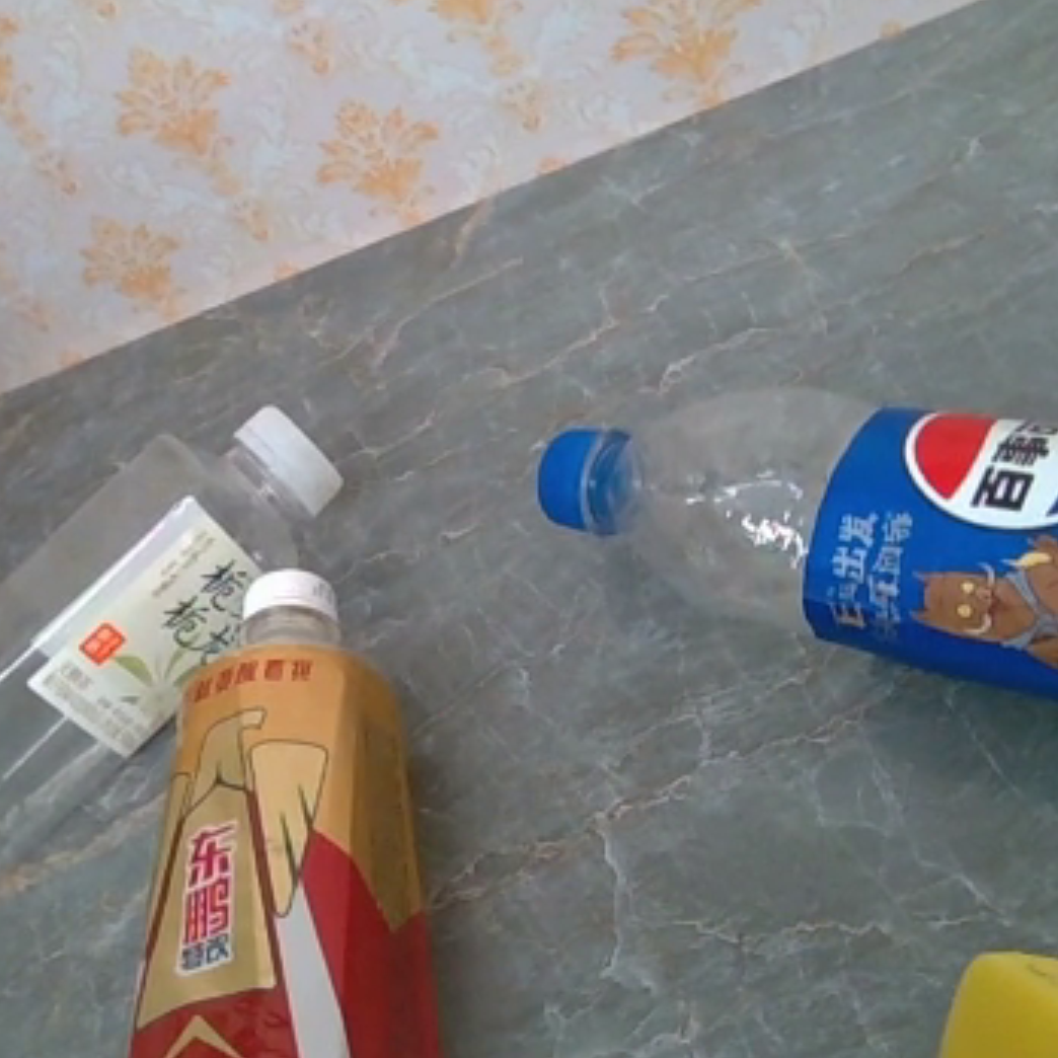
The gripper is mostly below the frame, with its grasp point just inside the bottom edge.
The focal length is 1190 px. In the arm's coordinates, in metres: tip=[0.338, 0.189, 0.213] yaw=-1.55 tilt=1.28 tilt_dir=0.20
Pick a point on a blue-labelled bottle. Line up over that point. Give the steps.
Blue-labelled bottle: pixel (1007, 573)
Where the gripper would land: below the picture
Offset right in the picture ≈ 0.074 m
Offset up in the picture ≈ 0.131 m
Picture right, in the arm's axes = (cos(yaw), sin(yaw)) = (cos(-1.55), sin(-1.55)) = (0.021, -1.000)
Picture up, in the arm's axes = (-sin(yaw), cos(yaw)) = (1.000, 0.021)
Move = offset right · picture right + offset up · picture up = 0.074 · (0.021, -1.000) + 0.131 · (1.000, 0.021) = (0.133, -0.071) m
Goal = tip + move = (0.338, 0.189) + (0.133, -0.071) = (0.471, 0.118) m
Distance to move = √(0.133² + (-0.071)²) = 0.151 m
Lined up before the move (within 0.02 m)? 0.151 ≥ 0.02, so no
